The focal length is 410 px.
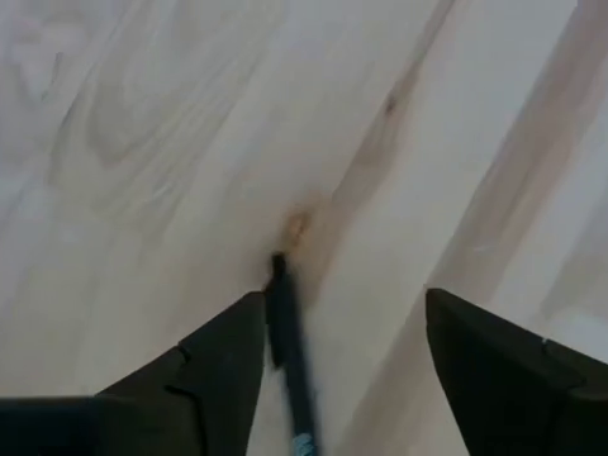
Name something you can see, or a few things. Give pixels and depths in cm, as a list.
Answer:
- black pen (290, 355): 15.4 cm

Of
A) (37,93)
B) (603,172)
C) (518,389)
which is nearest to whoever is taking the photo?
(518,389)

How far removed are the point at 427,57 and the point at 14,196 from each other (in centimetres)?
15.9

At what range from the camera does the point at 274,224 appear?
15.3cm

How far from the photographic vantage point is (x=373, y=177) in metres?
0.158

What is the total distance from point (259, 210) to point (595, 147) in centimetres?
14.4

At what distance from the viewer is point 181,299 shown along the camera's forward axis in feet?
0.487

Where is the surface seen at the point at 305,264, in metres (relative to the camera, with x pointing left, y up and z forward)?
(-0.001, -0.014, 0.155)

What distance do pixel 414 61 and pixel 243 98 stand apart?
0.068 meters

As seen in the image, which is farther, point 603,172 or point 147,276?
point 603,172

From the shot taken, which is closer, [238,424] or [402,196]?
[238,424]

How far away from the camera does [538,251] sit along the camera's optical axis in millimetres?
170

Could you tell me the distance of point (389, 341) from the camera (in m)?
0.161

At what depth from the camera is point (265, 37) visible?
150 mm

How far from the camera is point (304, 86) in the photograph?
153 millimetres

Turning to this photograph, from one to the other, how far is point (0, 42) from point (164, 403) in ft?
0.483

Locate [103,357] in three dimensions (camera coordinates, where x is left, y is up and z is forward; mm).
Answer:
(72, -46, 145)

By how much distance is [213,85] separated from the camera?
0.148m
